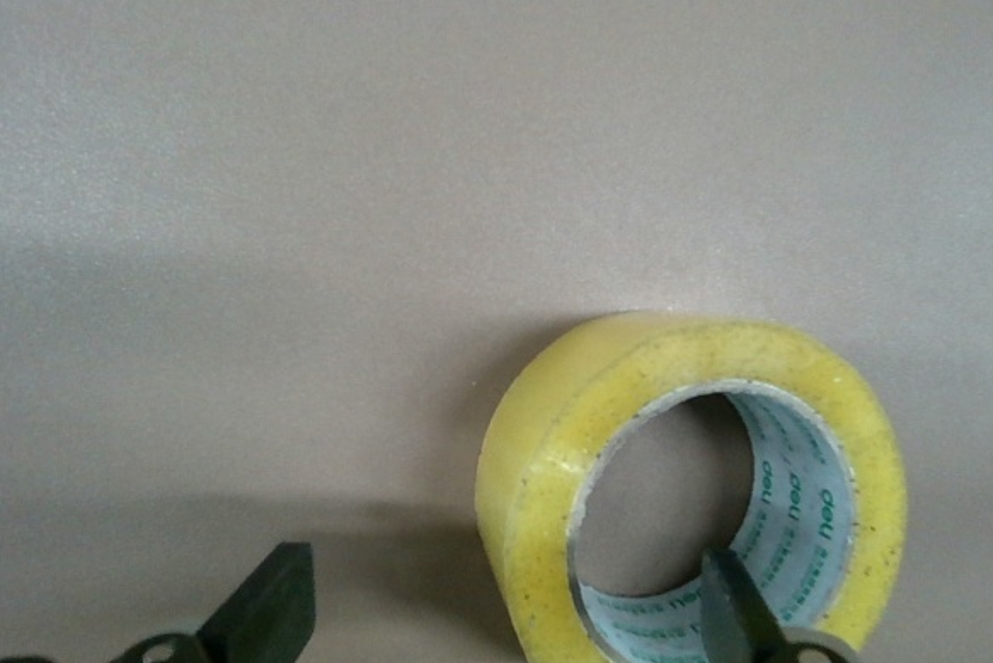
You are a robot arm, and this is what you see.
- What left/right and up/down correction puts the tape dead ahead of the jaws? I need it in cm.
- Move the gripper 8.5 centimetres to the right and 0.4 centimetres up.
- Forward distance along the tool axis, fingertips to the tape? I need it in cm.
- It's 1.8 centimetres.
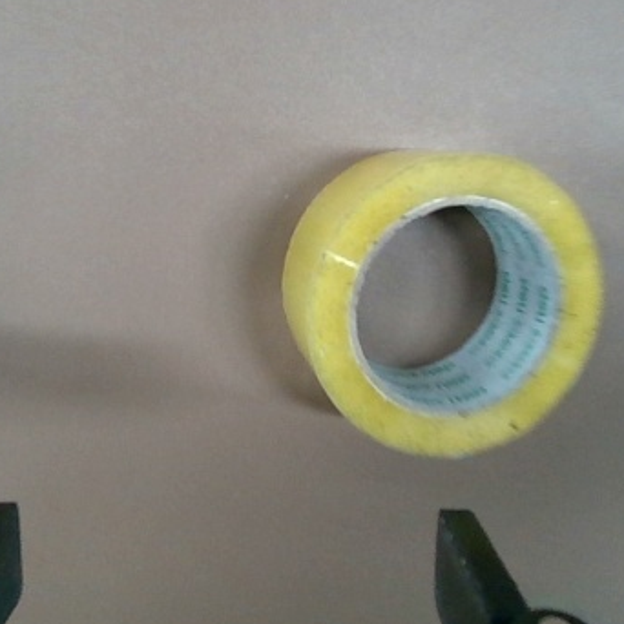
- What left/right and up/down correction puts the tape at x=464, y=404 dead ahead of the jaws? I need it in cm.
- Move the gripper 8.2 centimetres to the right and 0.6 centimetres up.
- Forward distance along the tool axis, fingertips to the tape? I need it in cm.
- It's 10.3 centimetres.
